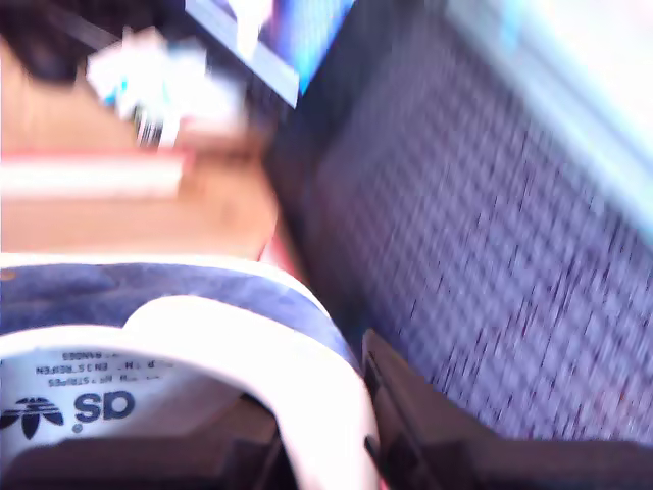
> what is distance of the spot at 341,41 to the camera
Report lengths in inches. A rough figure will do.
19 inches
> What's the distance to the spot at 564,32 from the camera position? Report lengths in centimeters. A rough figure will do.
30 centimeters
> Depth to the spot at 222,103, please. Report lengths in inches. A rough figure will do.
28 inches
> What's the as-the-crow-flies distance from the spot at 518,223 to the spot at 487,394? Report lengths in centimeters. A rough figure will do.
12 centimeters
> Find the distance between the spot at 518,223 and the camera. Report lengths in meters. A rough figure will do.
0.31 meters
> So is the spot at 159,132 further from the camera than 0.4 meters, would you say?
yes
